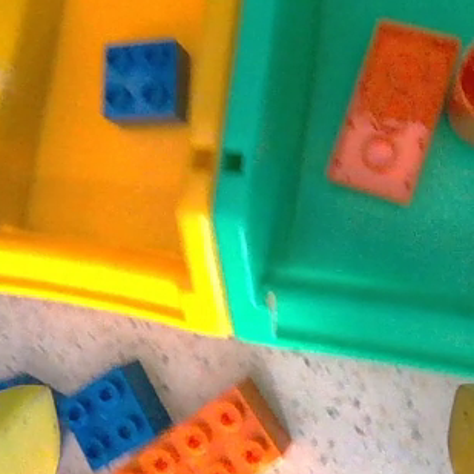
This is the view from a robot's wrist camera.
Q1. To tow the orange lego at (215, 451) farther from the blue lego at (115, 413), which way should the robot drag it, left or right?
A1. right

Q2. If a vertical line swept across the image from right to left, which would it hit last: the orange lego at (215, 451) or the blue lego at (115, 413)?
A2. the blue lego

